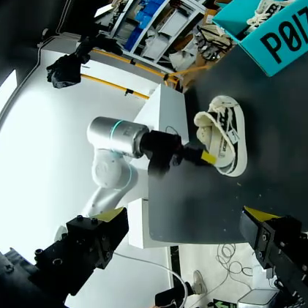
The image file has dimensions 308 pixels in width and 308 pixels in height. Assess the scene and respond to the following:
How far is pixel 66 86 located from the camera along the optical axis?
129.6cm

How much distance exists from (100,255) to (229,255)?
4.498 ft

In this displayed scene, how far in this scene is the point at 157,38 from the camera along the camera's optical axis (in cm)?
175.2

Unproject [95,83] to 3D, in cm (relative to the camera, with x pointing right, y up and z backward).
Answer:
(-85.0, 95.0, -188.3)

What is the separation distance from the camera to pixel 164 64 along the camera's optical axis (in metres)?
2.414

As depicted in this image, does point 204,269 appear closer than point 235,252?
No

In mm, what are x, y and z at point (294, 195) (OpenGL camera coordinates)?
(282, -88, -210)

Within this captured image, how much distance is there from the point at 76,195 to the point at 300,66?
70.83 inches

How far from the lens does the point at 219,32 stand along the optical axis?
1.249 metres

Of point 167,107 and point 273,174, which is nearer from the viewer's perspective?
point 273,174

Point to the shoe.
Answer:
(224,132)

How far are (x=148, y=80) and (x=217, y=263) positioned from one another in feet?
8.352

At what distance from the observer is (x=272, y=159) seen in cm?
28.0

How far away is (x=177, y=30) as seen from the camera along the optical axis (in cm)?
163.5

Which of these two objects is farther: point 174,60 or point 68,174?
point 174,60

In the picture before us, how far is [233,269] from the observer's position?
90.0cm

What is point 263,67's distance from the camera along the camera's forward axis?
28.7 cm

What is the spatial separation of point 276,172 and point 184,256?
1.674 meters
